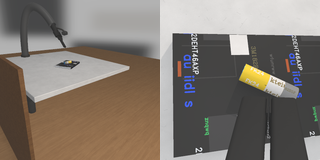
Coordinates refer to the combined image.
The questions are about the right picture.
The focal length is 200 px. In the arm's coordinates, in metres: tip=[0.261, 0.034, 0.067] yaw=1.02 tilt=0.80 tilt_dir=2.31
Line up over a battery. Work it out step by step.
Battery: at (268, 83)
Where the gripper would land if it went straight down: (235, 126)
Offset right in the picture ≈ 0.030 m
Offset up in the picture ≈ 0.049 m
Picture right, in the arm's axes = (cos(yaw), sin(yaw)) = (cos(1.02), sin(1.02)) = (0.523, 0.852)
Picture up, in the arm's axes = (-sin(yaw), cos(yaw)) = (-0.852, 0.523)
Move = offset right × picture right + offset up × picture up = 0.030 × (0.523, 0.852) + 0.049 × (-0.852, 0.523) = (-0.026, 0.051) m
New position = tip + move = (0.261, 0.034) + (-0.026, 0.051) = (0.235, 0.085) m
Length of the move = √((-0.026)² + 0.051²) = 0.057 m
Lined up before the move (within 0.02 m)? 0.057 ≥ 0.02, so no
